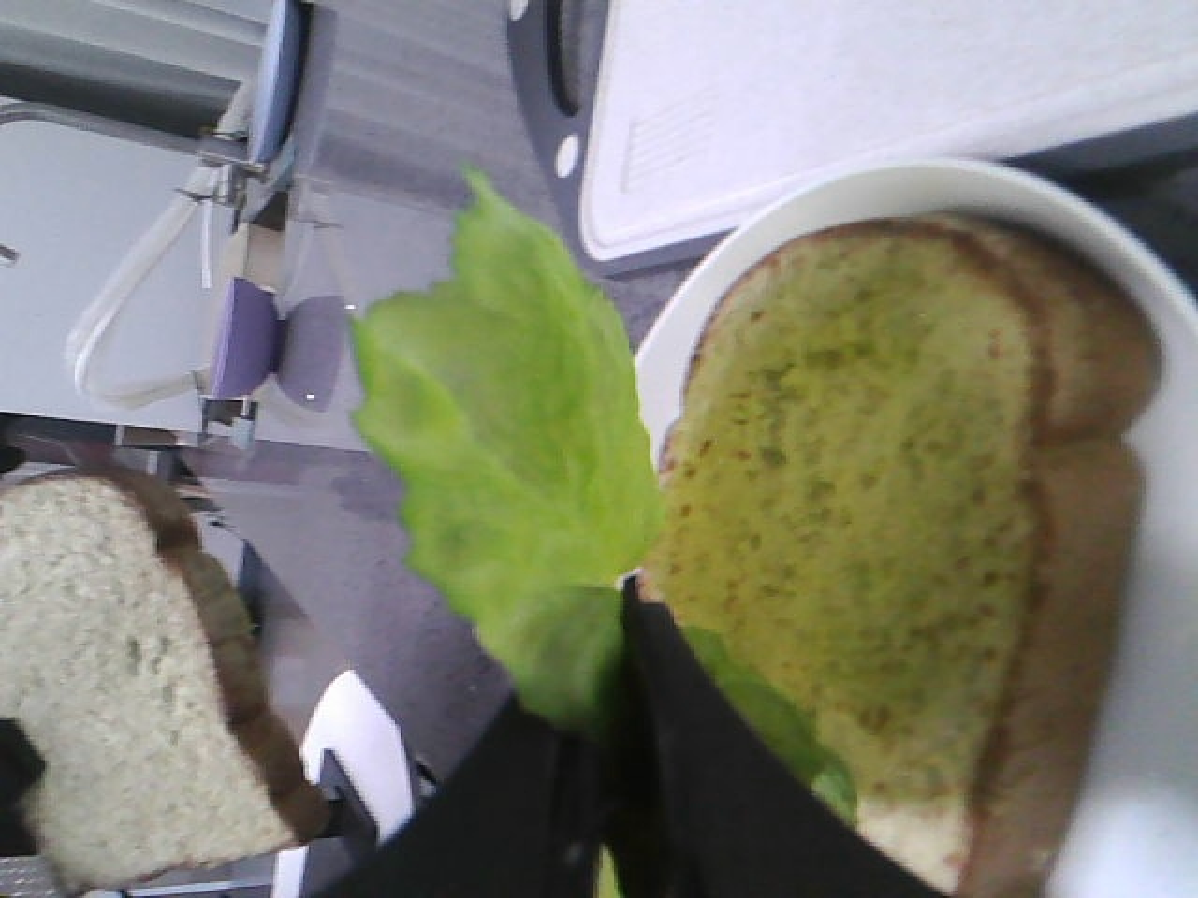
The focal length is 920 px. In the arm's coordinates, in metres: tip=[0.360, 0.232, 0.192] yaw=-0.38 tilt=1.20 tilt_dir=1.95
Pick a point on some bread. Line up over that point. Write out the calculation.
Bread: at (131, 681)
Spot straight below the gripper: (935, 696)
Offset right in the picture ≈ -0.230 m
Offset up in the picture ≈ 0.023 m
Picture right, in the arm's axes = (cos(yaw), sin(yaw)) = (cos(-0.38), sin(-0.38)) = (0.929, -0.371)
Picture up, in the arm's axes = (-sin(yaw), cos(yaw)) = (0.371, 0.929)
Move = offset right * picture right + offset up * picture up = -0.230 * (0.929, -0.371) + 0.023 * (0.371, 0.929) = (-0.205, 0.107) m
Target = tip + move = (0.360, 0.232) + (-0.205, 0.107) = (0.155, 0.339) m
Length of the move = sqrt((-0.205)^2 + 0.107^2) = 0.231 m
Lined up already (within 0.02 m)? 0.231 >= 0.02, so no
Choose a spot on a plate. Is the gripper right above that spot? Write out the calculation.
Plate: at (1133, 833)
Spot straight below the gripper: (935, 696)
Offset right in the picture ≈ 0.015 m
Offset up in the picture ≈ -0.020 m
Picture right, in the arm's axes = (cos(yaw), sin(yaw)) = (cos(-0.38), sin(-0.38)) = (0.929, -0.371)
Picture up, in the arm's axes = (-sin(yaw), cos(yaw)) = (0.371, 0.929)
Move = offset right * picture right + offset up * picture up = 0.015 * (0.929, -0.371) + (-0.020) * (0.371, 0.929) = (0.007, -0.024) m
Target = tip + move = (0.360, 0.232) + (0.007, -0.024) = (0.367, 0.208) m
Length of the move = sqrt(0.007^2 + (-0.024)^2) = 0.025 m
Lined up (within 0.02 m)? 0.025 >= 0.02, so no
